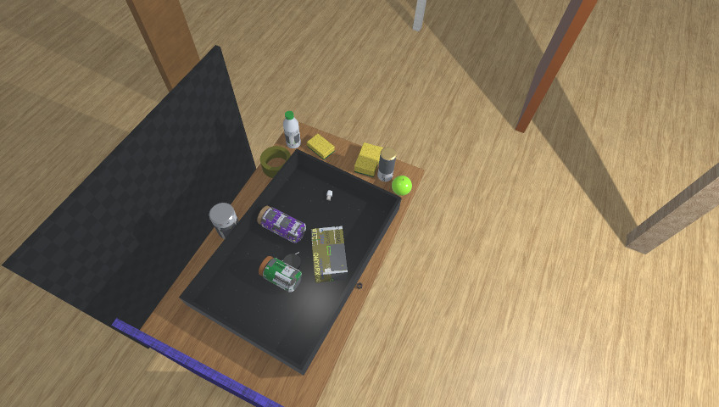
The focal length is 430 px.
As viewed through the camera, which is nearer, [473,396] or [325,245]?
[325,245]

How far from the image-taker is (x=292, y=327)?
1.222 m

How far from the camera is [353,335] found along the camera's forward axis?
6.147 feet

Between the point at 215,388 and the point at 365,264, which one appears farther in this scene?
the point at 215,388

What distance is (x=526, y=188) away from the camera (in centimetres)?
230.6

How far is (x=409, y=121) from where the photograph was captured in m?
2.524

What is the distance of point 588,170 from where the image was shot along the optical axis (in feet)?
7.826

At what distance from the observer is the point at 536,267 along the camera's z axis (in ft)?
6.792

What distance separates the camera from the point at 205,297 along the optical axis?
4.129 feet

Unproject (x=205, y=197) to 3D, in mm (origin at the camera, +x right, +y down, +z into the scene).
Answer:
(-640, -23, 1777)

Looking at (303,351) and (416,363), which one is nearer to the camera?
(303,351)

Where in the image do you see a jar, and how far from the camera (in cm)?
[281, 224], 131.7 cm

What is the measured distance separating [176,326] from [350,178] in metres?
0.686

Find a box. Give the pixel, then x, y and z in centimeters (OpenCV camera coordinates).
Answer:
[329,254], at (-9.0, 15.3, 127.5)

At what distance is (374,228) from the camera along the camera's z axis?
4.578 feet

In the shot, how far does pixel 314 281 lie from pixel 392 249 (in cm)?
85.2

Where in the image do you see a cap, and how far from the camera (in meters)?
(292, 260), 1.309 meters

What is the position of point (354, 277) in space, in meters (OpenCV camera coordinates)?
(-0.013, 0.214, 1.230)

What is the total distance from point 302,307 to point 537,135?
188.0cm

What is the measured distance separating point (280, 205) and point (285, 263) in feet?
0.783
